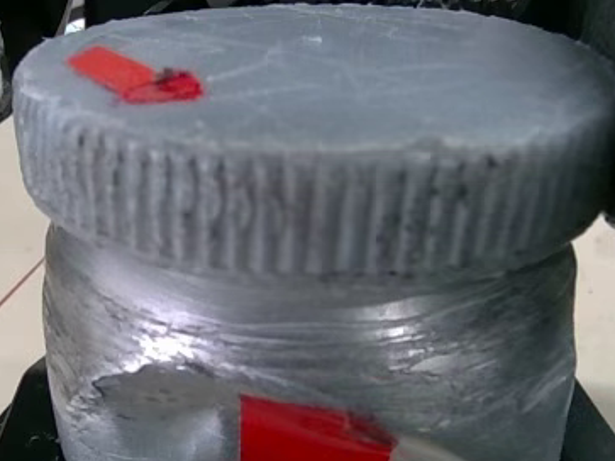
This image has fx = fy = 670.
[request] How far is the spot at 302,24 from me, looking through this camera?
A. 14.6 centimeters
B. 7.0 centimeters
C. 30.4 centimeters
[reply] B. 7.0 centimeters
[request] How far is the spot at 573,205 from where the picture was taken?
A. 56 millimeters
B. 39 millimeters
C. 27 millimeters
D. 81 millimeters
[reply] A. 56 millimeters
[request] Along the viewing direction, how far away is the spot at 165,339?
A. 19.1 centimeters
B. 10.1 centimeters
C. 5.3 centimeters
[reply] C. 5.3 centimeters
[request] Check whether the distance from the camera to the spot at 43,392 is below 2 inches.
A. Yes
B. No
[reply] B. No
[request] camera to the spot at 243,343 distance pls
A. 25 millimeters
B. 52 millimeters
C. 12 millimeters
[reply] B. 52 millimeters
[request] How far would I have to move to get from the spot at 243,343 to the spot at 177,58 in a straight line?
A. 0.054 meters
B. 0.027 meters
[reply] B. 0.027 meters
